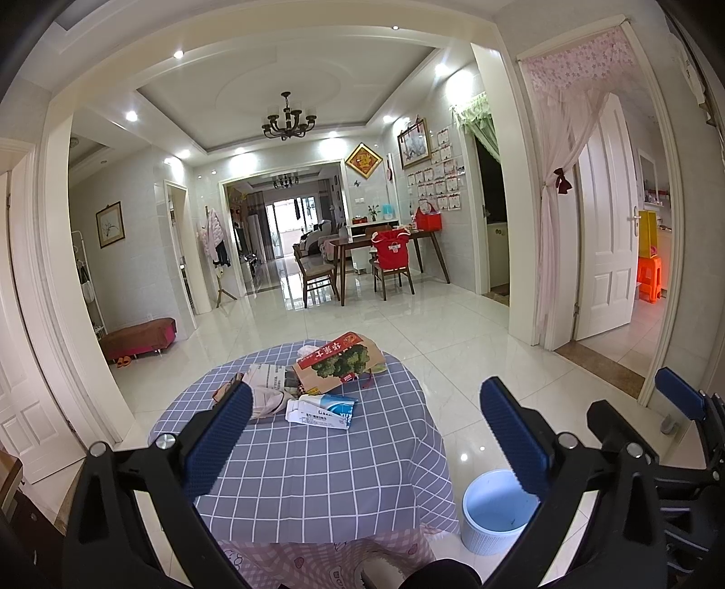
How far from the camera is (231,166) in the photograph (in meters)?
3.917

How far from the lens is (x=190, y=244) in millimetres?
3585

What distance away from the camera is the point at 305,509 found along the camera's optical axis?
0.269m

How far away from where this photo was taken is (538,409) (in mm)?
1166

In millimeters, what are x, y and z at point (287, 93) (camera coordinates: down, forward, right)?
(-2401, 2467, -885)

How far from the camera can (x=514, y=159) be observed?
145.9cm

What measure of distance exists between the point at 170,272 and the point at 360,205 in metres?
3.268

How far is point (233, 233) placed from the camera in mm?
4201

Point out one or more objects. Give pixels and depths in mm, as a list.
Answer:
- white-blue carton (322,410): 420 mm
- brown box (342,363): 532 mm
- table (317,476): 322 mm
- bin (494,512): 659 mm

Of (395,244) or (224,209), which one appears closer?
(395,244)

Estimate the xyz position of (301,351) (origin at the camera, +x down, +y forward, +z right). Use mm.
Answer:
(128, 699, -163)

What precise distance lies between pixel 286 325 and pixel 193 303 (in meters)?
2.029

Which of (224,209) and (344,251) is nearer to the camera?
(344,251)

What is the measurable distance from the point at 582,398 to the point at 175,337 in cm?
392.2

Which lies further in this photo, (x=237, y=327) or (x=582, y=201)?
(x=237, y=327)

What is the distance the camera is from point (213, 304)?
4099mm

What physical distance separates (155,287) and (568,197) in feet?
13.150

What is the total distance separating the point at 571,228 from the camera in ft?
4.533
